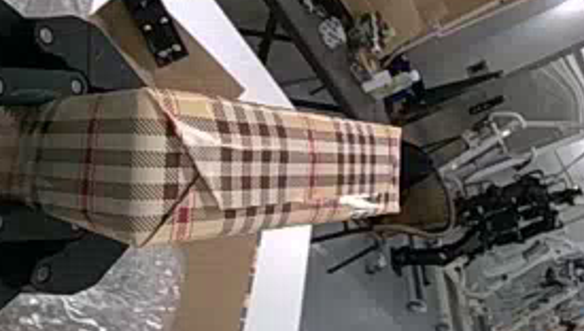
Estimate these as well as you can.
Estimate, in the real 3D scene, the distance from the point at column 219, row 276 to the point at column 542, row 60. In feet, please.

About 15.8 ft.

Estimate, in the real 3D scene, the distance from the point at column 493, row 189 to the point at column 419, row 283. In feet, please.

About 3.3 ft.

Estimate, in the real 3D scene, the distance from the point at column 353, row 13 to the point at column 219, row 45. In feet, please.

About 3.7 ft.

